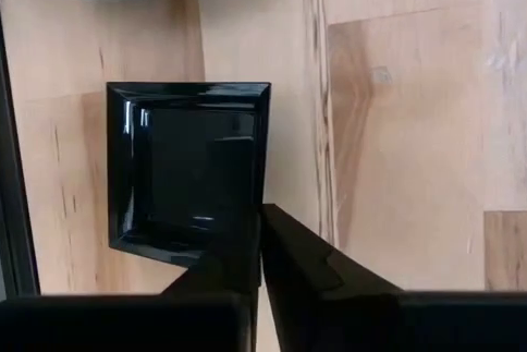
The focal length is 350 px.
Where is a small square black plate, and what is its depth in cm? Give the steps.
Location: (185, 128)
Edges: (109, 174), (264, 174)
Size in the image = 264 - 109 = 155 px
Physical size ≈ 5.6 cm
Depth = focal length × physical size / size in the image = 350 × 5.6 / 155 = 12.6 cm
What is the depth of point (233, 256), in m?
0.07
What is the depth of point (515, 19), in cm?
10.0
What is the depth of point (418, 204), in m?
0.11
